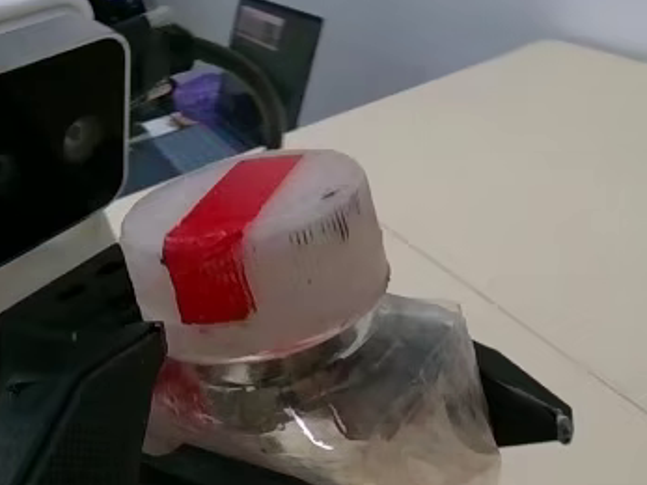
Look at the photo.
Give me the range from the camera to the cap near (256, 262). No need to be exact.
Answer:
About 0.11 m
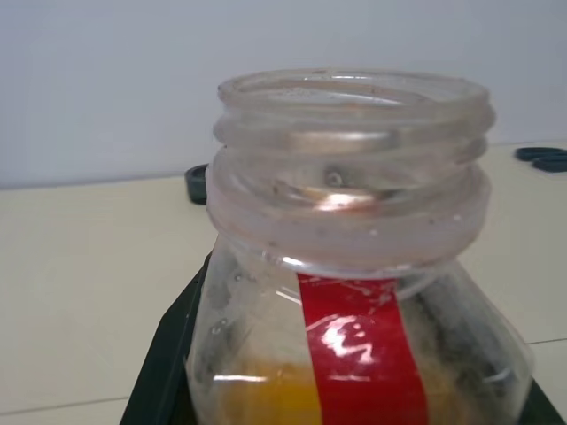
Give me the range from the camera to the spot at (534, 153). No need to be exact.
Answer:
About 0.52 m
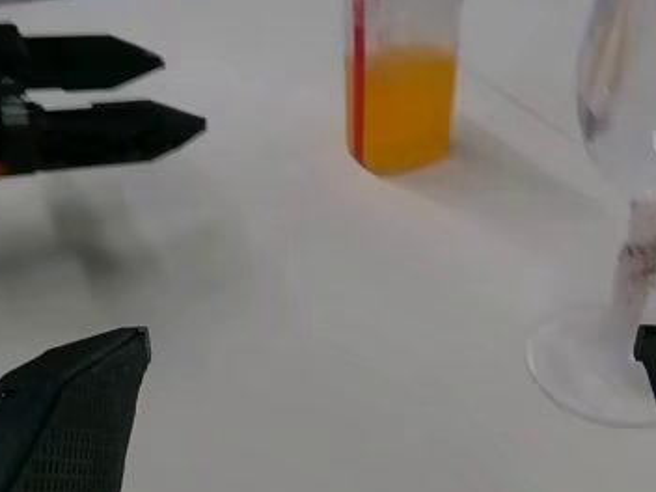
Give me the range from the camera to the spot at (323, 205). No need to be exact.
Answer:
About 0.40 m
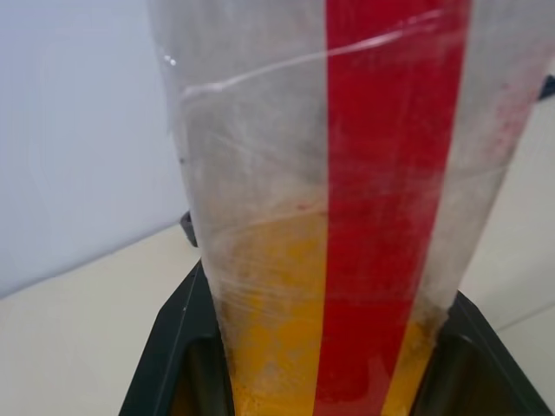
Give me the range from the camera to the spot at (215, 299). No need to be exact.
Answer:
About 0.07 m
